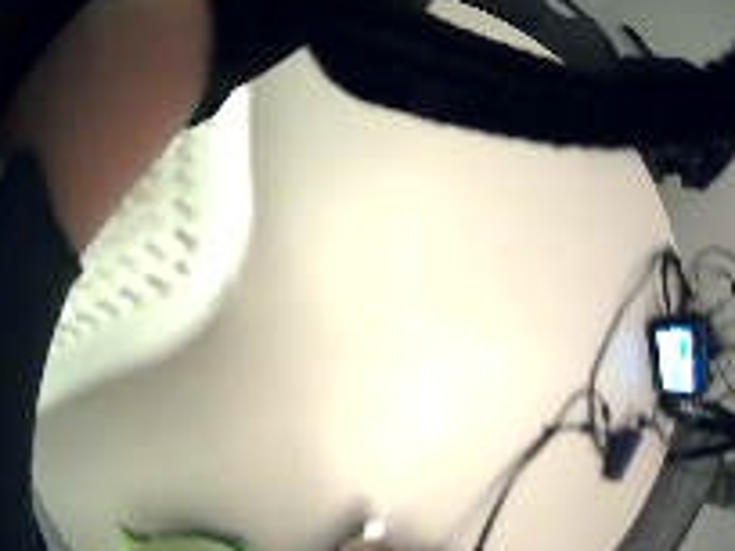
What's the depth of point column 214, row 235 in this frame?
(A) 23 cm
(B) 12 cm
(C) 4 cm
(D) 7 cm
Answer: B
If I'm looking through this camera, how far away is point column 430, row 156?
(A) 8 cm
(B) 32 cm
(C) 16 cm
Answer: B
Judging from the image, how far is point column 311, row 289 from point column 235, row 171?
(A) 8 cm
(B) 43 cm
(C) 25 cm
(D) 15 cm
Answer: D
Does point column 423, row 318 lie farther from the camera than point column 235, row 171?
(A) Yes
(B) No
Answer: A
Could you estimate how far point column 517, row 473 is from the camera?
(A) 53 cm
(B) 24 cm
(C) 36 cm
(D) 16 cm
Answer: B
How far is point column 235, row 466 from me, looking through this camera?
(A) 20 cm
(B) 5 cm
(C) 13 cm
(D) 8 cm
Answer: A
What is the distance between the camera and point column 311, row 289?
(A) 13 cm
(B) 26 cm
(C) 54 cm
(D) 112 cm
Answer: B
